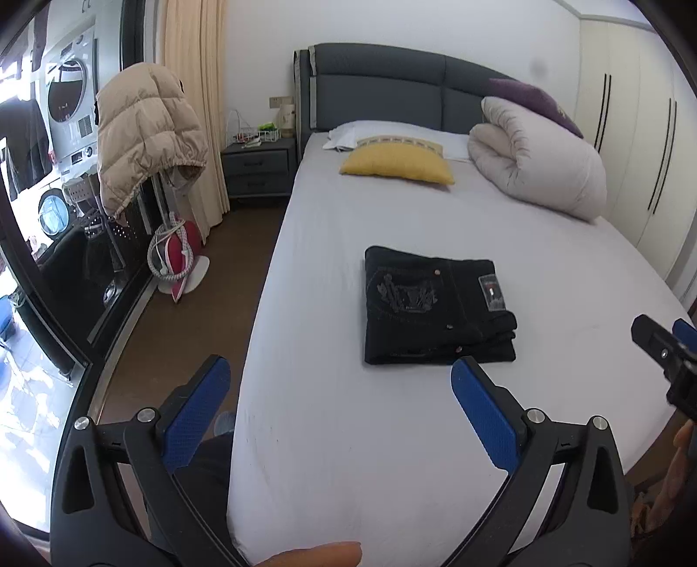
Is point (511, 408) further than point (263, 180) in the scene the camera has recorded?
No

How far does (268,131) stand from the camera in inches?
59.25

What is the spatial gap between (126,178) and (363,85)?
4.748ft

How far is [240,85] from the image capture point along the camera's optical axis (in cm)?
140.7

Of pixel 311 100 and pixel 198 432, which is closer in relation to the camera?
pixel 198 432

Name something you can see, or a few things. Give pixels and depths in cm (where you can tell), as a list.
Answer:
- smooth pale grey bed sheet (392, 436)
- beige quilted jacket (144, 134): 68.8 cm

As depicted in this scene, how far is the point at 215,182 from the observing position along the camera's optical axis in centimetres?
149.6

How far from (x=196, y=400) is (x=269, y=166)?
5.479 ft

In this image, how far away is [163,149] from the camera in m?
0.801

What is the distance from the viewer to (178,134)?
0.870 metres

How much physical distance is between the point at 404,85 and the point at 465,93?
43.0 cm

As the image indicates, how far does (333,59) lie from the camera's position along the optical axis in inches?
49.71

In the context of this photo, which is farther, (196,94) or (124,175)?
(196,94)

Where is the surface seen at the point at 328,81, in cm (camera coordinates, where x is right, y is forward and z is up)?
(-9.4, 135.5, 129.2)

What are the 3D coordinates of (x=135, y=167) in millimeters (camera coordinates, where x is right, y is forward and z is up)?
(-797, 730, 449)

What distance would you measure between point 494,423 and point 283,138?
1870 mm

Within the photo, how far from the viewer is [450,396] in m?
0.213

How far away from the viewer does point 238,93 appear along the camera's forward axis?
144.7 centimetres
